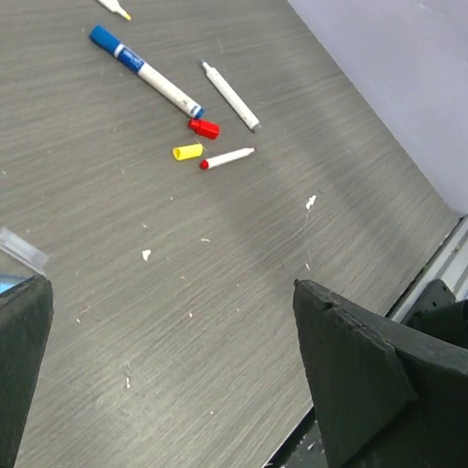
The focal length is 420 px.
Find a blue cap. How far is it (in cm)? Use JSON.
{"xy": [102, 38], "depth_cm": 43.3}
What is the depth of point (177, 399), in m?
0.316
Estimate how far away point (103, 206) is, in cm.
36.0
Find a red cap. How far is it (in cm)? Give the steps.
Location: (206, 129)
Edges: (188, 123), (219, 133)
Size in pixels = sqrt((219 - 188)**2 + (133 - 123)**2) = 33 px
True size ~ 3.5 cm
Depth = focal length * true size / size in pixels = 420 * 3.5 / 33 = 44.5 cm
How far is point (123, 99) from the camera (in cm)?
42.4
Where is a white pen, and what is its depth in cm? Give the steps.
Location: (212, 73)
Edges: (201, 60), (258, 129)
Size in pixels = sqrt((258 - 201)**2 + (129 - 60)**2) = 89 px
True size ~ 10.8 cm
Depth = focal length * true size / size in pixels = 420 * 10.8 / 89 = 51.0 cm
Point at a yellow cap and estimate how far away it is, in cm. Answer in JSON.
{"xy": [189, 151], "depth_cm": 42.5}
